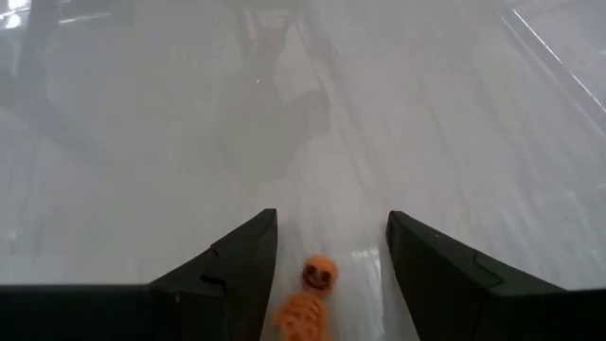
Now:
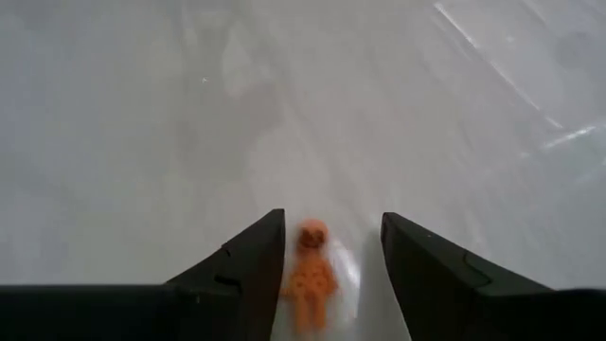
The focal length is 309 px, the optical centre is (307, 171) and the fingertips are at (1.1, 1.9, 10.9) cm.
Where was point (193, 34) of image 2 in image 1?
[255, 36]
